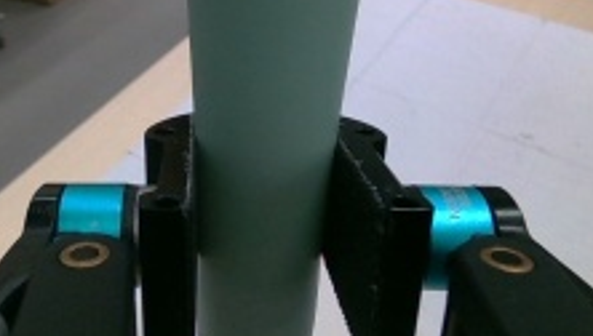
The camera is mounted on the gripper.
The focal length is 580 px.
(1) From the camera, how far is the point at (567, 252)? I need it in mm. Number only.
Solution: 483
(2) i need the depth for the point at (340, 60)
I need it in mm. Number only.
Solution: 88
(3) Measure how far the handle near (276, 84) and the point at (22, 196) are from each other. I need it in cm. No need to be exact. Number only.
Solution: 49
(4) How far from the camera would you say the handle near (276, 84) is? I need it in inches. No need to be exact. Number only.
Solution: 3
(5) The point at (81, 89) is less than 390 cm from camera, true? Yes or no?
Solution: Yes.
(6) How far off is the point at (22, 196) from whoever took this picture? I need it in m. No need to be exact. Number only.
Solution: 0.50
